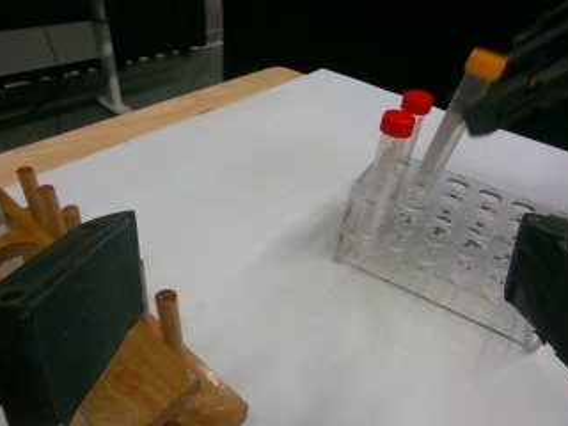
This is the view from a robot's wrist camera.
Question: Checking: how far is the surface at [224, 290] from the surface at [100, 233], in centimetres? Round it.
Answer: 21 centimetres.

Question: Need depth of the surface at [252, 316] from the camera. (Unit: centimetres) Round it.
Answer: 27 centimetres.

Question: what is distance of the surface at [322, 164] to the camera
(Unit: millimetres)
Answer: 432 millimetres.

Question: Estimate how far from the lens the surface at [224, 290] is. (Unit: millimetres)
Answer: 282 millimetres.

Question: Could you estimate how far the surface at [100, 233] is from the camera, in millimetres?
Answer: 75 millimetres.

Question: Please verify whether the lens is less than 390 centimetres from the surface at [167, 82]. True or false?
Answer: True.

